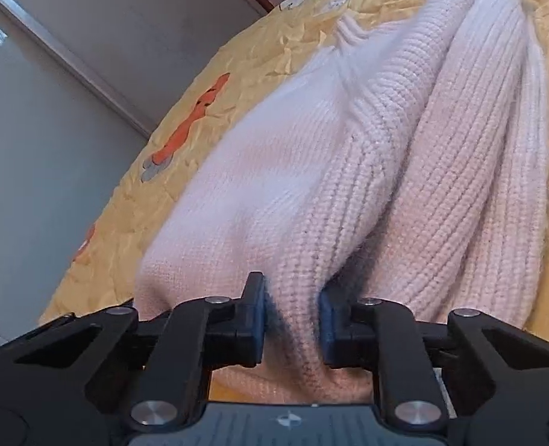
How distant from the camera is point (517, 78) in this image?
180 mm

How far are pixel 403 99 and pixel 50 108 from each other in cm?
112.8

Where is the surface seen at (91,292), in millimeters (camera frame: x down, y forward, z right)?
(92, 533, -231)

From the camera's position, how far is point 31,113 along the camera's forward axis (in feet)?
3.32

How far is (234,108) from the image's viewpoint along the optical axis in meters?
0.58

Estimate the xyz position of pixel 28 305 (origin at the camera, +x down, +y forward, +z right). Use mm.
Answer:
(207, 940, -581)

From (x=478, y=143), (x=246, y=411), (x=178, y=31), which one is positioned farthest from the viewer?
(x=178, y=31)

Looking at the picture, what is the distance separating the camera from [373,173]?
0.454ft

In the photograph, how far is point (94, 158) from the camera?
1119mm

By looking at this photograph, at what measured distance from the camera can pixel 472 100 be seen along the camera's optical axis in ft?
0.51

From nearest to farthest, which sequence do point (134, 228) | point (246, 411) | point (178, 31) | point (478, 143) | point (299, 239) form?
point (246, 411)
point (299, 239)
point (478, 143)
point (134, 228)
point (178, 31)

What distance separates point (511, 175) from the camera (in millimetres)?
153

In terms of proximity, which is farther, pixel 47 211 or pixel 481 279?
pixel 47 211

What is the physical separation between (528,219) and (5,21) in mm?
1279

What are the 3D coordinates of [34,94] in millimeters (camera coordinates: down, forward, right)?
(-320, 1021, -632)

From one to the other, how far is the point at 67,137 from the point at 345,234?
1.12m

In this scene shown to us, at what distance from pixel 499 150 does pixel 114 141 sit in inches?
45.53

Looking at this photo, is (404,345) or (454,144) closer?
(404,345)

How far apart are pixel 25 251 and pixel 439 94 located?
3.427 feet

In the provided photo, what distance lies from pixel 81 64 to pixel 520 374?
1.25 metres

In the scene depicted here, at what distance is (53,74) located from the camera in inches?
41.78

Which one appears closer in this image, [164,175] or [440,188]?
[440,188]

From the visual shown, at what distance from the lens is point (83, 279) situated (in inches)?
23.36
